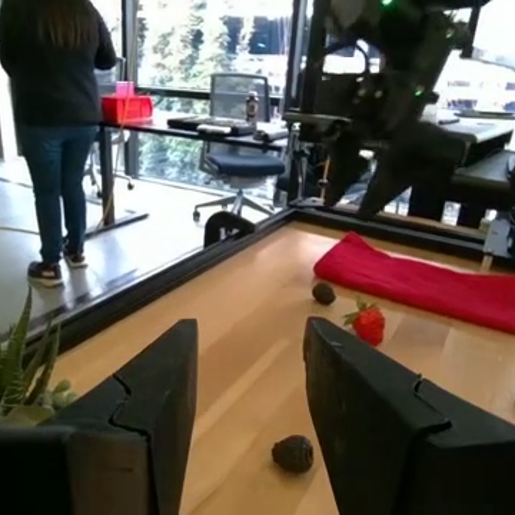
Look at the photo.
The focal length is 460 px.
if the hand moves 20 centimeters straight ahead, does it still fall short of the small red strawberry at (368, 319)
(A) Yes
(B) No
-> (A)
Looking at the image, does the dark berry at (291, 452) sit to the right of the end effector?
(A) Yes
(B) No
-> (A)
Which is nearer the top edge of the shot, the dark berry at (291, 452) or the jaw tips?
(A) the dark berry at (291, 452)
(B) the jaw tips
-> (B)
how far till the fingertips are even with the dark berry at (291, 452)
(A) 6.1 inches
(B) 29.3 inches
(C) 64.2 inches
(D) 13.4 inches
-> (A)
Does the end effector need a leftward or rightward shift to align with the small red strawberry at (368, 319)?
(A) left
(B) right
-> (B)
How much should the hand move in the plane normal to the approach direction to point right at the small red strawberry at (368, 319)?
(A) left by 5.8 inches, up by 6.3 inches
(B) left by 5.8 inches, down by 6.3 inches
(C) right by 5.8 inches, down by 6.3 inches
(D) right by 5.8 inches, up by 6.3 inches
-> (C)
